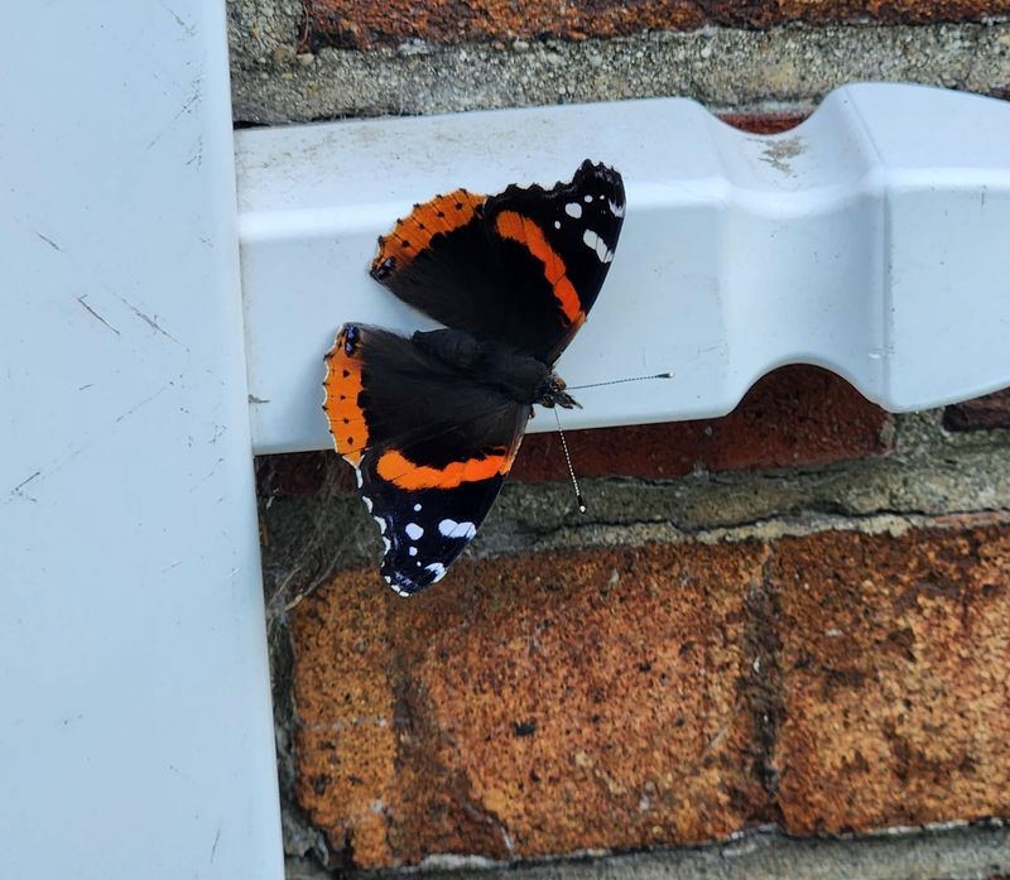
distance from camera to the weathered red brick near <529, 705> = 33.7cm
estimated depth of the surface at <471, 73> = 32.2cm
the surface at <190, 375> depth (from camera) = 28.8cm
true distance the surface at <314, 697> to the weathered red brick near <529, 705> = 4.7cm
